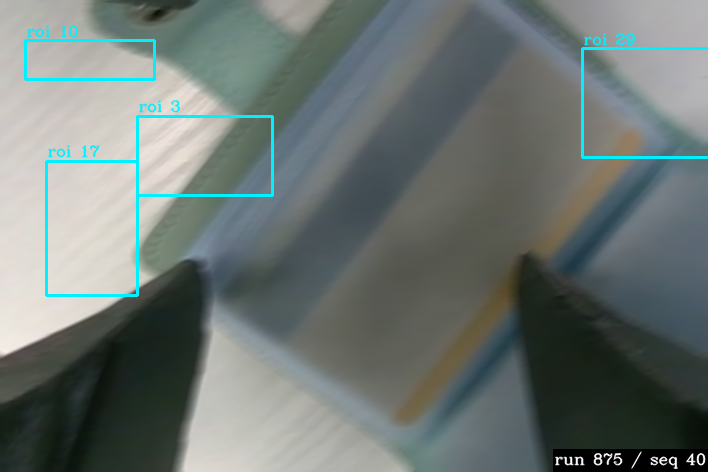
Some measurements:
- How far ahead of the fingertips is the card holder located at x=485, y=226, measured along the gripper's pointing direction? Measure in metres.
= 0.007
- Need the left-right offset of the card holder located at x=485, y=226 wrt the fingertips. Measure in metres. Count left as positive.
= -0.027
